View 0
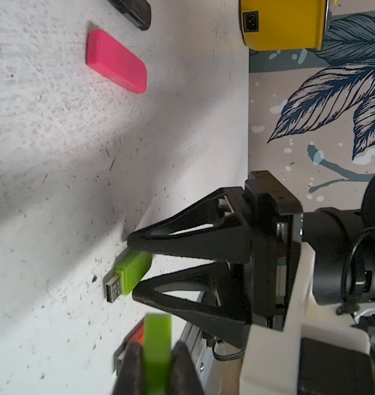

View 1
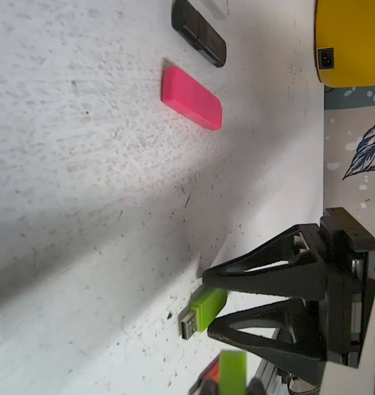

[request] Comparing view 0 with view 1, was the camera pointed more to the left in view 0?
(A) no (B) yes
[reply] A
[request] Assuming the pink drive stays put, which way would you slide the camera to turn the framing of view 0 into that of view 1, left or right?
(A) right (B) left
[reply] B
